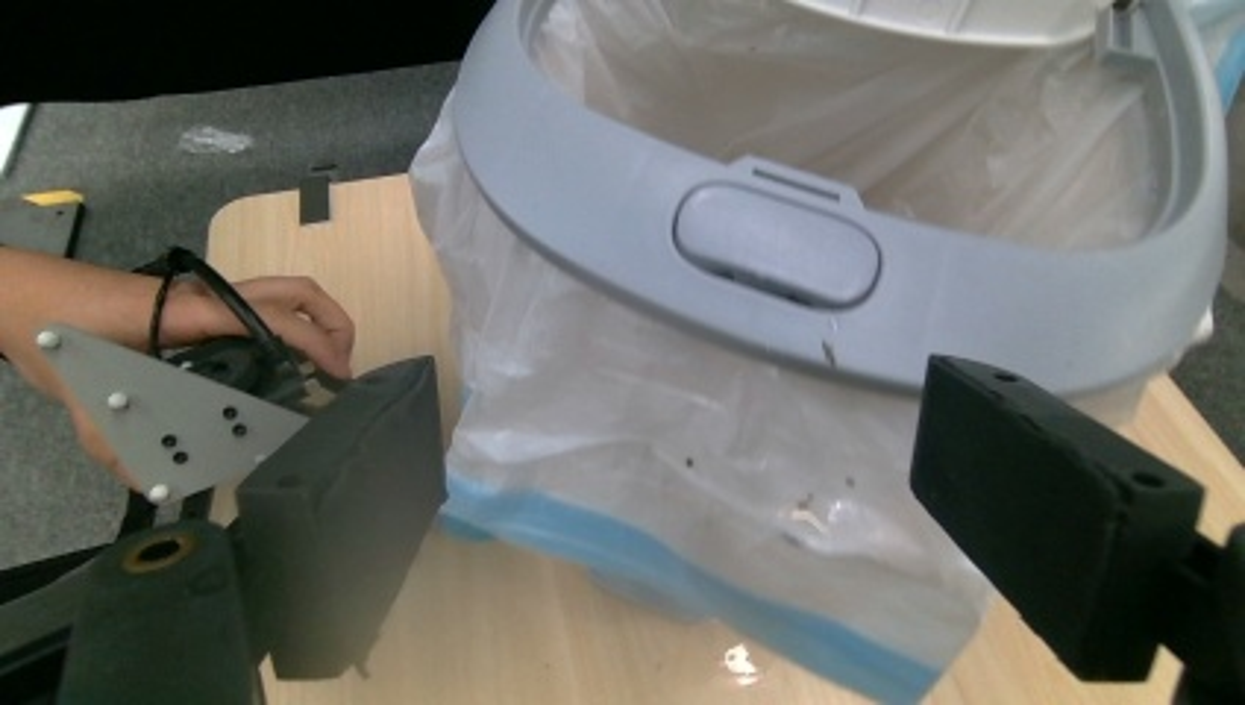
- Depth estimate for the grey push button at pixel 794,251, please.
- 12.6 centimetres
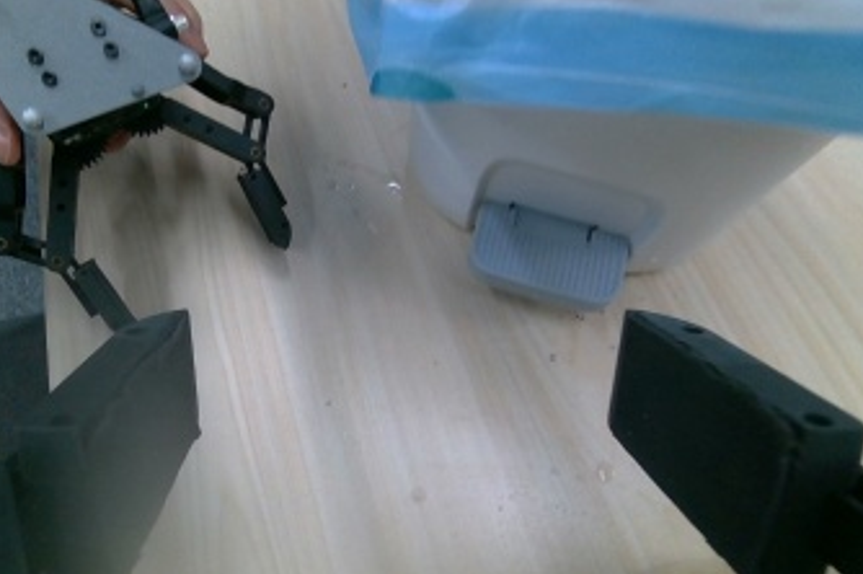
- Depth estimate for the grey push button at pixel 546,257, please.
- 25.2 centimetres
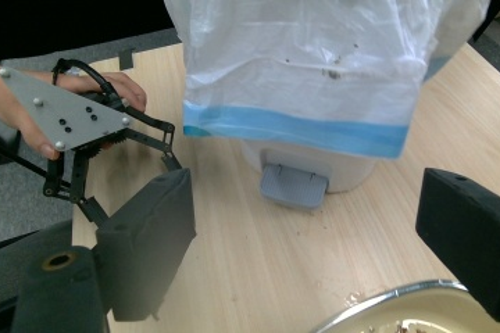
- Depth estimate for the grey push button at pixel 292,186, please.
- 31.5 centimetres
